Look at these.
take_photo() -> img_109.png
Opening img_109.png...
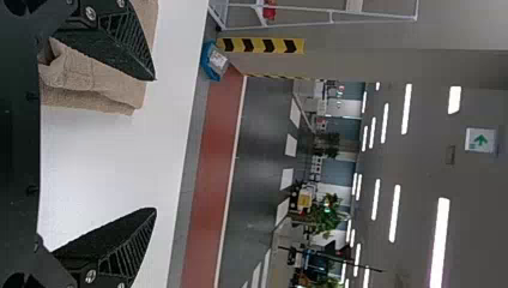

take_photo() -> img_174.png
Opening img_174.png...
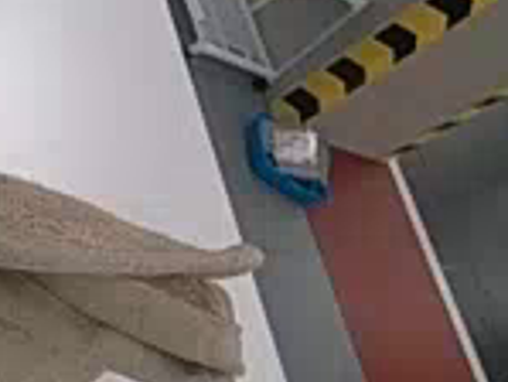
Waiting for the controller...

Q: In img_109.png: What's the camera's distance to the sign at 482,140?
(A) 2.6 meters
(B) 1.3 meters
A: (A)
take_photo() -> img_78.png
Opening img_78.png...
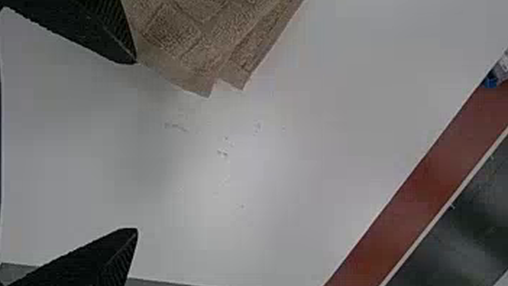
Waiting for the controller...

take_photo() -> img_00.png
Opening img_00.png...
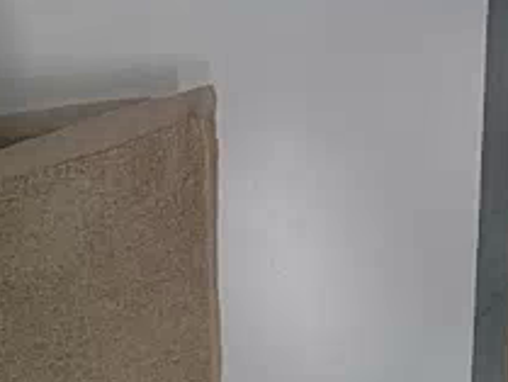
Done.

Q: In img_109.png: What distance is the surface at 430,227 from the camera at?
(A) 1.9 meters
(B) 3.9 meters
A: (B)
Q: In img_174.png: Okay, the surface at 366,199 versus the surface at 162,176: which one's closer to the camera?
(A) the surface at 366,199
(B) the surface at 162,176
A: (B)
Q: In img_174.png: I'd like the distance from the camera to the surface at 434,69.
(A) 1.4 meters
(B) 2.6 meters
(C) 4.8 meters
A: (B)
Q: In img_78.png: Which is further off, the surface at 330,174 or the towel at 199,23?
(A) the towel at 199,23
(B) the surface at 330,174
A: (B)
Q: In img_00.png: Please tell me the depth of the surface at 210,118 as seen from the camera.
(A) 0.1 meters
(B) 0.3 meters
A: (B)
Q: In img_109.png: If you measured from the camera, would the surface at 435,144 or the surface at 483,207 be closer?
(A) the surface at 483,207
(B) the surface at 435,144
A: (A)
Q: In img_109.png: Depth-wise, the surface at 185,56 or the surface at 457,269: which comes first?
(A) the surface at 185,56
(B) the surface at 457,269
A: (A)
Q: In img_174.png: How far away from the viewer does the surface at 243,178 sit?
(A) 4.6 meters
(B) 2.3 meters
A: (B)
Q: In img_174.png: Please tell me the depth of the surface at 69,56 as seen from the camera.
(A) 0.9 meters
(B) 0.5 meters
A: (B)
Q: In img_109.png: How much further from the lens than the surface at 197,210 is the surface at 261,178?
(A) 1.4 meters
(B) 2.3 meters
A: (B)
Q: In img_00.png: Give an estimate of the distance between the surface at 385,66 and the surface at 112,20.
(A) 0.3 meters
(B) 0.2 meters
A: (B)
